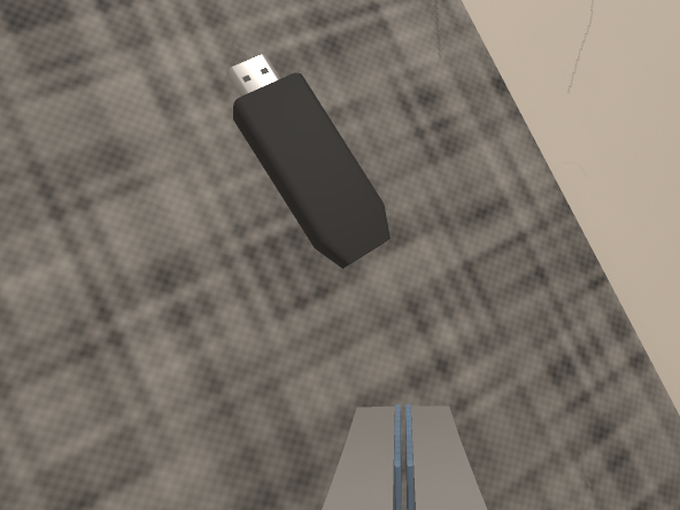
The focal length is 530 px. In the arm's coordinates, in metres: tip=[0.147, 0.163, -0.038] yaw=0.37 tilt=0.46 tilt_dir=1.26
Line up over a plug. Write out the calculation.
Plug: pixel (308, 161)
Going straight down, the gripper lands at: (397, 432)
Offset right in the picture ≈ -0.018 m
Offset up in the picture ≈ 0.048 m
Picture right, in the arm's axes = (cos(yaw), sin(yaw)) = (cos(0.37), sin(0.37)) = (0.932, 0.362)
Picture up, in the arm's axes = (-sin(yaw), cos(yaw)) = (-0.362, 0.932)
Move = offset right · picture right + offset up · picture up = -0.018 · (0.932, 0.362) + 0.048 · (-0.362, 0.932) = (-0.034, 0.038) m
Goal = tip + move = (0.147, 0.163) + (-0.034, 0.038) = (0.113, 0.201) m
Length of the move = √((-0.034)² + 0.038²) = 0.051 m
Lined up already (within 0.02 m)? 0.051 ≥ 0.02, so no
